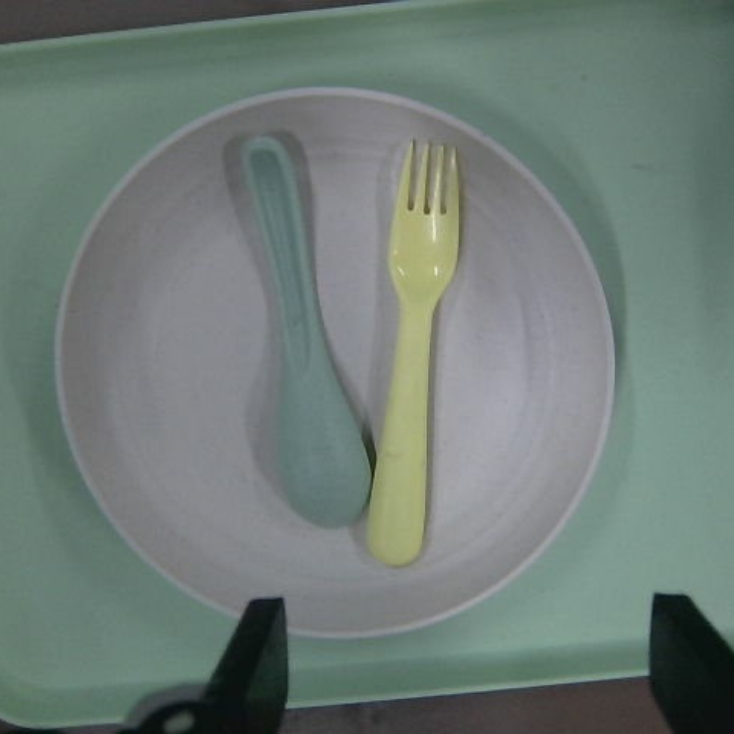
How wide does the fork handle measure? 1.7 cm
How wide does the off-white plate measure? 20.0 cm
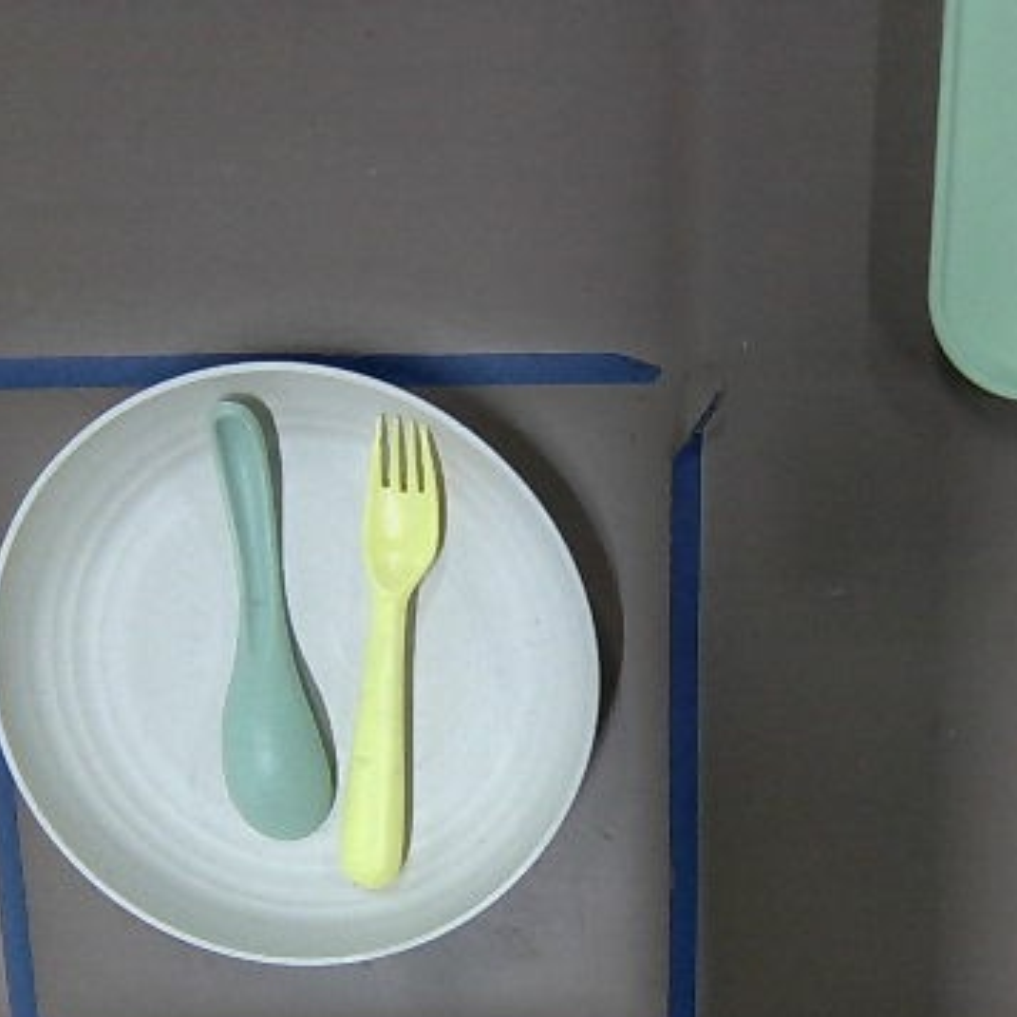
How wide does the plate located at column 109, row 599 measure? 20.1 cm
